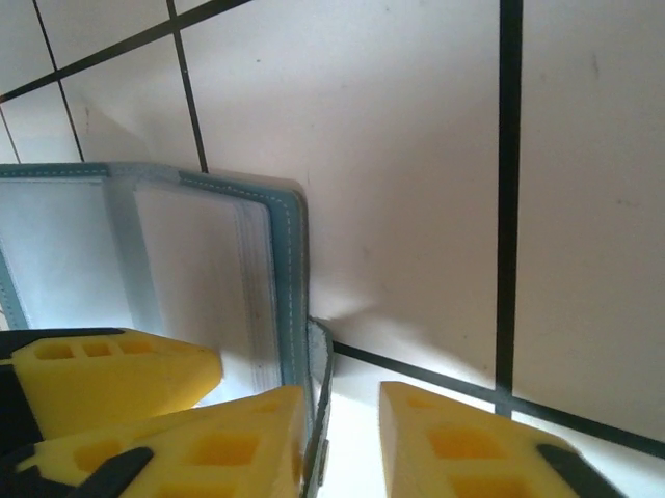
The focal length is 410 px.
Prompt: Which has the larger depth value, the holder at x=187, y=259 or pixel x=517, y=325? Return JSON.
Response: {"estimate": "holder at x=187, y=259"}

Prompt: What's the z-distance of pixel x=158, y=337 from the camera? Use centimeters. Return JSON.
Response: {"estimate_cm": 15.1}

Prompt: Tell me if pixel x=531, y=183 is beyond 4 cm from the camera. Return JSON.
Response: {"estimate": true}

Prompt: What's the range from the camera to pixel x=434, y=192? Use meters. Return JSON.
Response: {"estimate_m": 0.090}

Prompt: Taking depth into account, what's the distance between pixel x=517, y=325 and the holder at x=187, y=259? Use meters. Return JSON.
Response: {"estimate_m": 0.110}

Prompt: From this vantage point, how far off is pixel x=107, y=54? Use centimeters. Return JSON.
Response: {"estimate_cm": 15.6}

